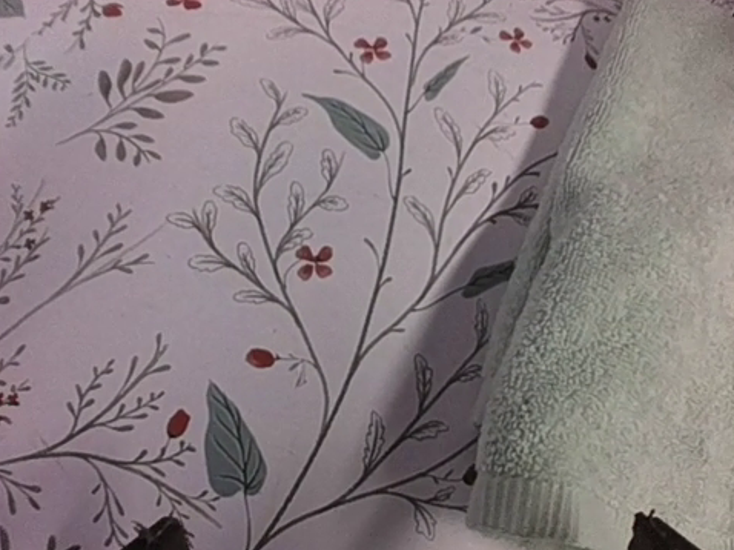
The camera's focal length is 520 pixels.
**Question:** Along the viewing direction, how far away is the spot at column 148, row 51?
**Answer:** About 0.173 m

**Question:** What's the camera depth reading for the spot at column 218, row 432?
**Answer:** About 0.139 m

**Question:** How far is the spot at column 201, row 275 away from the spot at column 249, row 260?
**Answer:** About 0.015 m

**Question:** Could you estimate how far the spot at column 249, row 260 is from the camera?
**Answer:** About 0.155 m

**Question:** Estimate the distance that separates the spot at column 215, row 169 and the spot at column 218, row 432.
**Answer:** About 0.081 m

**Question:** how far is it the spot at column 696, row 498 to the spot at column 455, row 306
**Answer:** About 0.101 m

**Question:** How far back from the lens is the spot at column 455, row 306?
**Answer:** About 0.160 m

**Question:** Camera distance of the spot at column 696, row 498?
**Answer:** About 0.131 m

